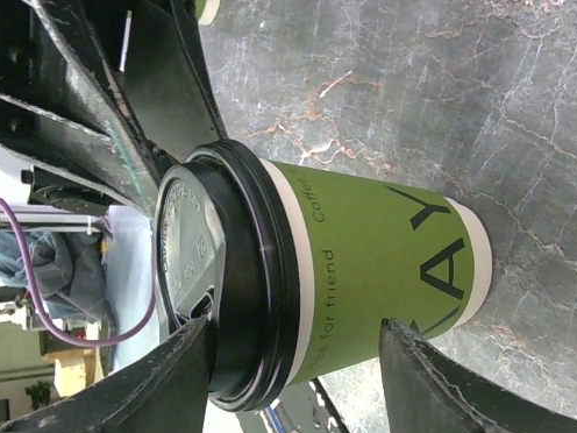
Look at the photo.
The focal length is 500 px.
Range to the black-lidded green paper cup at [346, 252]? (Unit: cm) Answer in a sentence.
The distance between the lens and the black-lidded green paper cup at [346, 252] is 15.5 cm.
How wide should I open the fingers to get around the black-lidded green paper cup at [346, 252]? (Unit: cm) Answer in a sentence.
The black-lidded green paper cup at [346, 252] measures 7.0 cm across.
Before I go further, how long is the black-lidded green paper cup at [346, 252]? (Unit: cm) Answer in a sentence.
End to end, the black-lidded green paper cup at [346, 252] spans about 11.2 cm.
